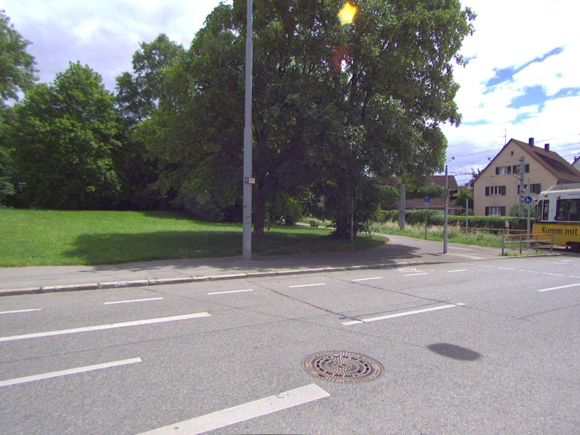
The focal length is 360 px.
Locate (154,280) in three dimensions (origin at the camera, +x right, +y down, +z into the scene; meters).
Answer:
(-3.19, 1.42, 8.20)

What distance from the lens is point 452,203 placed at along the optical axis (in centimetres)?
5304

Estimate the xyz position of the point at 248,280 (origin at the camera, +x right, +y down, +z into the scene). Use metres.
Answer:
(-1.02, 1.47, 8.67)

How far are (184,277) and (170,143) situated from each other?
7349 mm

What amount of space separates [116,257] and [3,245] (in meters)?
4.38

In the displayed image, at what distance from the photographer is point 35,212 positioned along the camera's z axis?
2561cm

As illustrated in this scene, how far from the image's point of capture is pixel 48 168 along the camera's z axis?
31395 millimetres

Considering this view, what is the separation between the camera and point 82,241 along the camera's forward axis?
1358 cm

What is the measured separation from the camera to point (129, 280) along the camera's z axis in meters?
7.91

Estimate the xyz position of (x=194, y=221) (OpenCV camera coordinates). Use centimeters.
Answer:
(-780, 31, 2866)

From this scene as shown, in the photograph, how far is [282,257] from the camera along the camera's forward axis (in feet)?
40.6

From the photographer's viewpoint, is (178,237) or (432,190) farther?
(432,190)

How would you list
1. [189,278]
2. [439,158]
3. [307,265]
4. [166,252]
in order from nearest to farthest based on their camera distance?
1. [189,278]
2. [307,265]
3. [166,252]
4. [439,158]

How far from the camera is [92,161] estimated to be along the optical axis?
32574mm

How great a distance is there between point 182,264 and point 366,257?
6667 mm

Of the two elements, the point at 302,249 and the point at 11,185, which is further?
the point at 11,185

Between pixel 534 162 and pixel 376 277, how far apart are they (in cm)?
5190

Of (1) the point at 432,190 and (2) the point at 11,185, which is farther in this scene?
(1) the point at 432,190

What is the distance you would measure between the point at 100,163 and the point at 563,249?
36.3 m

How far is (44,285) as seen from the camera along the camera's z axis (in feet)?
23.1

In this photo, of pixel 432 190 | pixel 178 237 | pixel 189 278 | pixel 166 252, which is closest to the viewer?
pixel 189 278

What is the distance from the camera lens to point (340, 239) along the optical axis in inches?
722

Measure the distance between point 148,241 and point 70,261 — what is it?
4.18 meters
